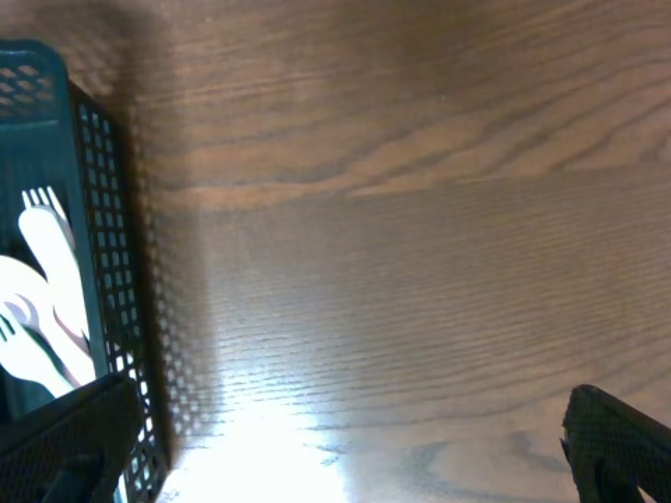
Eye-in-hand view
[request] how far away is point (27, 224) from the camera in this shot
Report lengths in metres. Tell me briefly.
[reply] The camera is separated from point (27, 224) by 0.299 metres.
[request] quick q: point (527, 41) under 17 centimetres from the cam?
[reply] No
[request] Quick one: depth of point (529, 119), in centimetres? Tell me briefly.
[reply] The z-distance from the camera to point (529, 119) is 31.1 centimetres.
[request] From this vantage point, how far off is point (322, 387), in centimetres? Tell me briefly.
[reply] The distance between the lens and point (322, 387) is 32.0 centimetres.
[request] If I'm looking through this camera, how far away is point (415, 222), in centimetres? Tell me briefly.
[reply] From where the picture was taken, point (415, 222) is about 31.5 centimetres away.
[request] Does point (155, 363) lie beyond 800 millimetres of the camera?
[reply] No
